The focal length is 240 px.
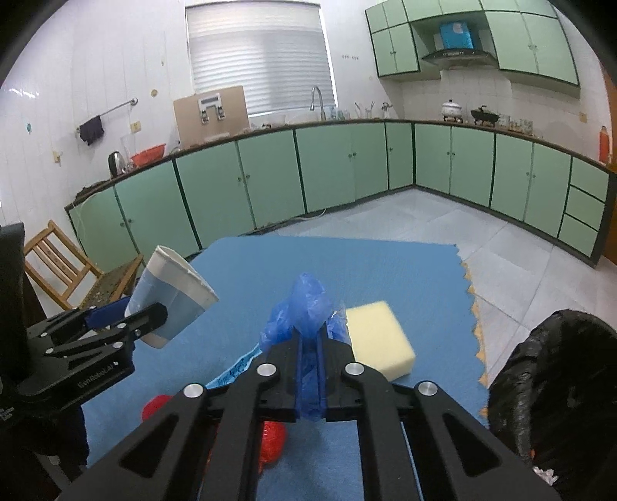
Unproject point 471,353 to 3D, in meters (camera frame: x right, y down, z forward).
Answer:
(0.185, 0.104, 0.210)

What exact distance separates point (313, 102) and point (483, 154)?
1.580 metres

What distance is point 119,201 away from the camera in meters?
1.135

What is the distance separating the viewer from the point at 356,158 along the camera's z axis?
1.877m

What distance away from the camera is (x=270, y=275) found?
0.409m

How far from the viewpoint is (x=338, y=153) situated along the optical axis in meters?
1.773

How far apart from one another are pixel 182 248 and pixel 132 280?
2.394 feet

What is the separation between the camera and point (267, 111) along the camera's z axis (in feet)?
6.041

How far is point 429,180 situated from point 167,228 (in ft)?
7.971

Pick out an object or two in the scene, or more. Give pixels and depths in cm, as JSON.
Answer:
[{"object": "crumpled blue plastic bag", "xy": [305, 308], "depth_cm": 11.3}]

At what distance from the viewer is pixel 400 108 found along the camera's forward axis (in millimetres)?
2445

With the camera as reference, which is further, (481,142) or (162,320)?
(481,142)

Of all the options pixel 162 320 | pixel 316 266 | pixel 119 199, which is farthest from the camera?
pixel 119 199

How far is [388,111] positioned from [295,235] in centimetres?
204.4

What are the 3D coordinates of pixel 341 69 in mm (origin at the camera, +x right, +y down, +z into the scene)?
(349, -2091, 1929)

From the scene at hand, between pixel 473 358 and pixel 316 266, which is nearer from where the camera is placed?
pixel 473 358

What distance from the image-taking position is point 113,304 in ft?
0.516

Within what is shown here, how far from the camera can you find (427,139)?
1940 mm
